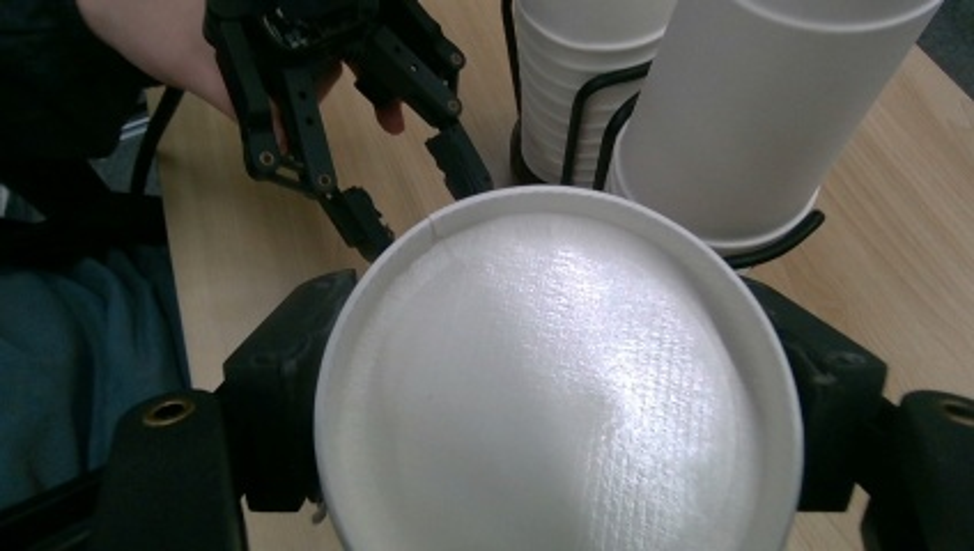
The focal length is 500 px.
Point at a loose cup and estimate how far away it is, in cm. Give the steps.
Position in the image: (552, 389)
Edge pixels: (320, 368), (789, 368)
Apparent size = 789 - 320 = 469 px
Real size ≈ 6.7 cm
Distance from the camera = focal length · real size / apparent size = 500 · 6.7 / 469 = 7.1 cm
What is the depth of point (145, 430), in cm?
6.1
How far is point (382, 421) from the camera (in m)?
0.073
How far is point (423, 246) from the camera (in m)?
0.081
